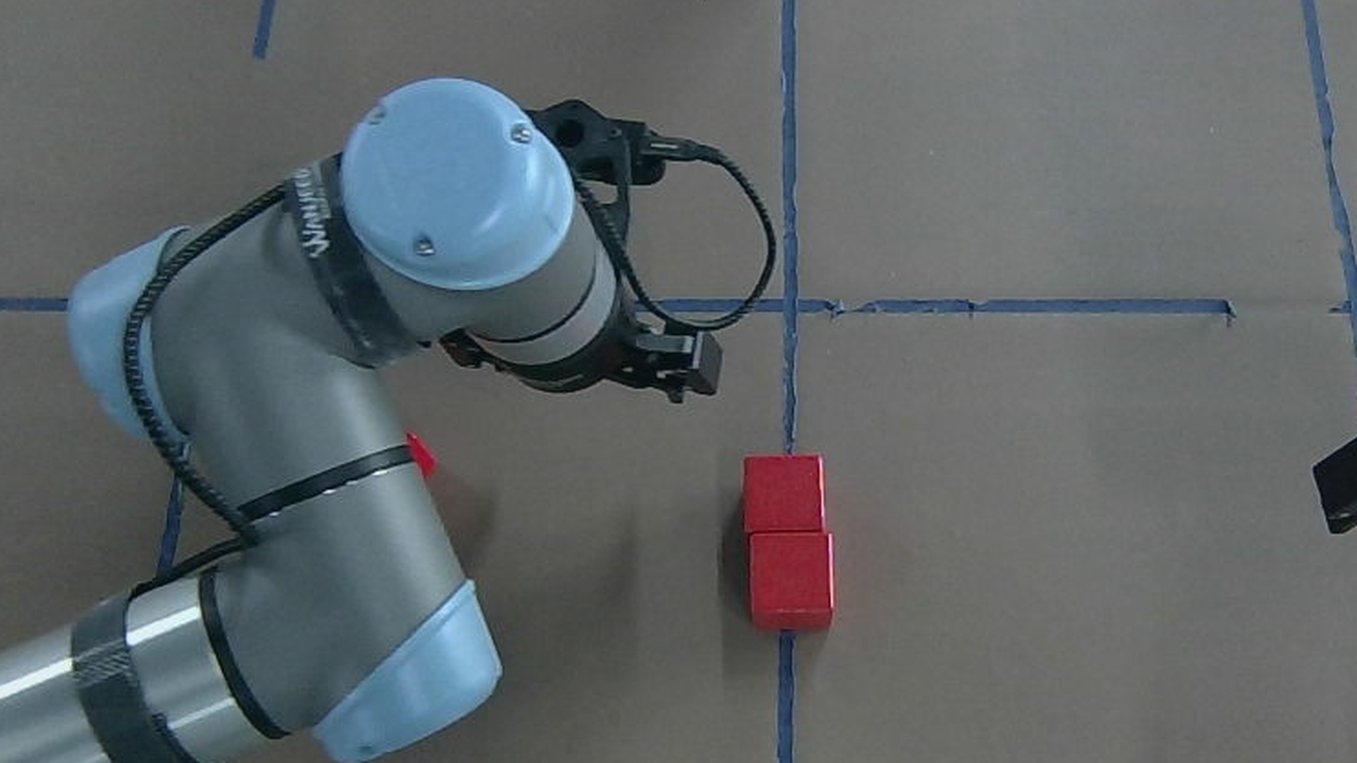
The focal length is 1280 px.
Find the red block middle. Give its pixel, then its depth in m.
(782, 490), 0.795 m
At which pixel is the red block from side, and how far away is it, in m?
(791, 573), 0.779 m
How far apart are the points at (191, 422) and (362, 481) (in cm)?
7.0
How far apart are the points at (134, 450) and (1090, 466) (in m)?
0.64
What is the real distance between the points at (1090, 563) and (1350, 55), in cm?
46.3
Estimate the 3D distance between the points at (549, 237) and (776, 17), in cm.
55.2
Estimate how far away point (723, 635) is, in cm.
81.8
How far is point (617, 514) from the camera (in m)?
0.85
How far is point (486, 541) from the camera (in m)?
0.83
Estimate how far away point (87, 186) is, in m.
0.93
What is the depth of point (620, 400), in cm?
87.0
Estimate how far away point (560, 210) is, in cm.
50.1
